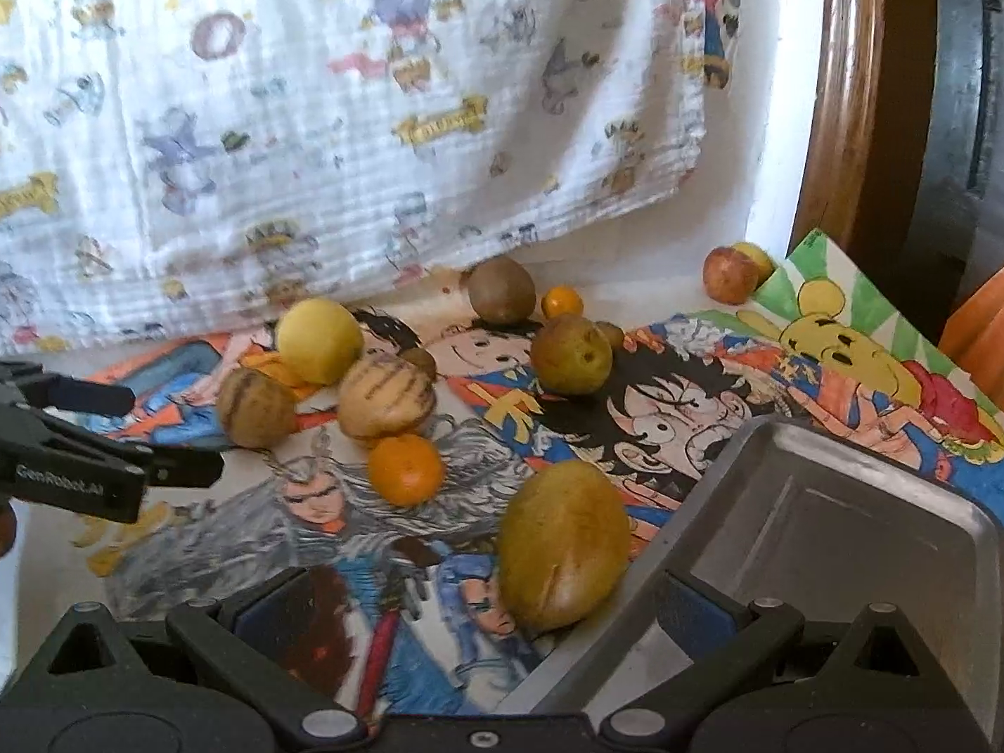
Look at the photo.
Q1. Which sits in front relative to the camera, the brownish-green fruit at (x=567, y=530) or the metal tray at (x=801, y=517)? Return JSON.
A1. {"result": "brownish-green fruit"}

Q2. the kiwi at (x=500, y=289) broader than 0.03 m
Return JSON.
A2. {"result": true}

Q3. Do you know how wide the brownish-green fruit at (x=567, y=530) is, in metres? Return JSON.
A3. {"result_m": 0.060}

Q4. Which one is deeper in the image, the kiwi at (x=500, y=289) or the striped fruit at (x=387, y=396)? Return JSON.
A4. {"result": "kiwi"}

